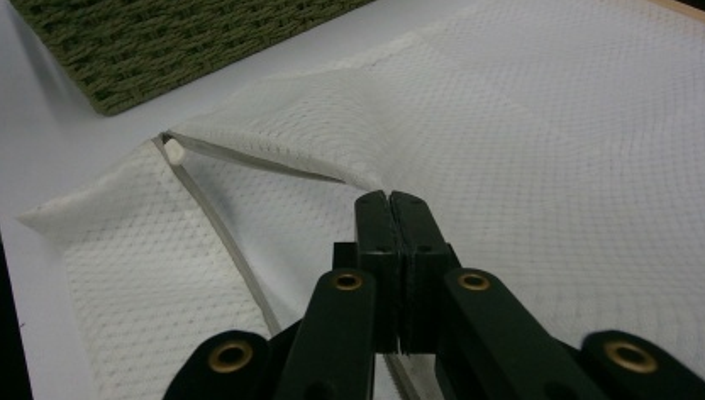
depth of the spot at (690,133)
24.0 centimeters
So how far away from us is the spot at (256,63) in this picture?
30.9 centimeters
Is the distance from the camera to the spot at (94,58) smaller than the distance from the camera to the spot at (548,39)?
Yes
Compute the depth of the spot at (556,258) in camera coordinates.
19.6 centimeters
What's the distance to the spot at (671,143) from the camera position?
23.6 centimeters
